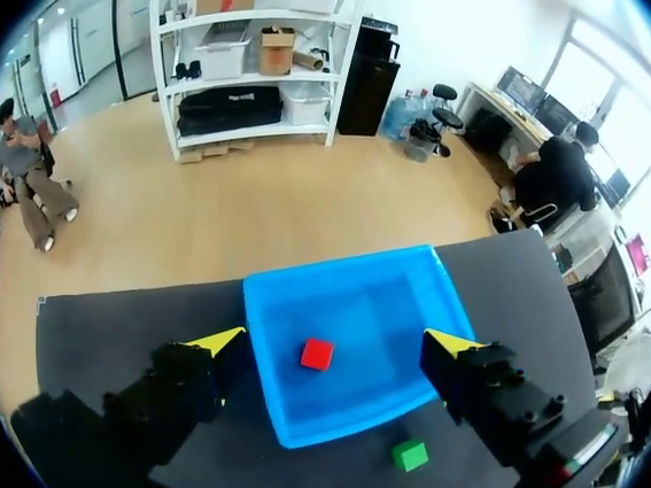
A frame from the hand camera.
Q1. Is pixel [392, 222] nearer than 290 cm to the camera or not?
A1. Yes.

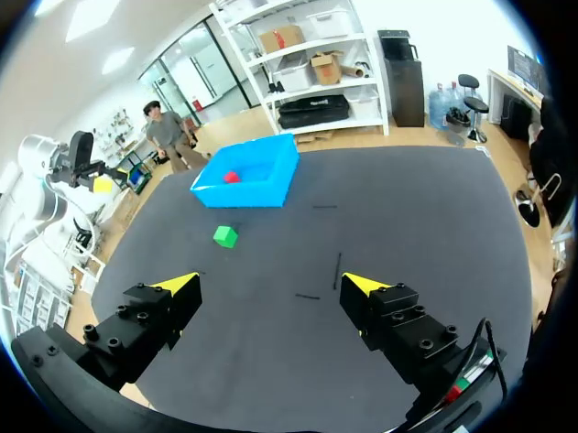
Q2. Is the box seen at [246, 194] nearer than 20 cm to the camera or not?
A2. No.

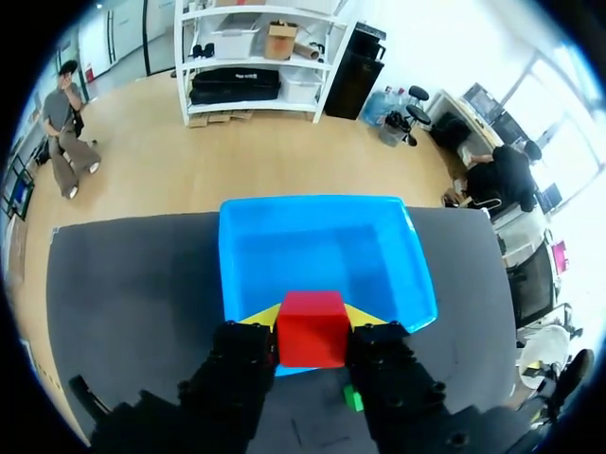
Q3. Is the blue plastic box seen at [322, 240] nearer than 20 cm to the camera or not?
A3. No.

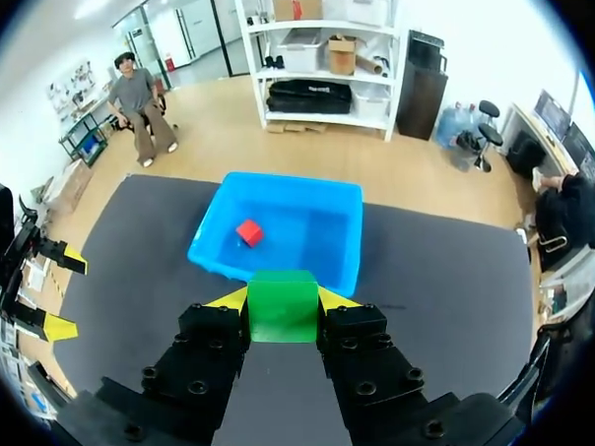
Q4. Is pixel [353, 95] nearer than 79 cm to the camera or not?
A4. No.

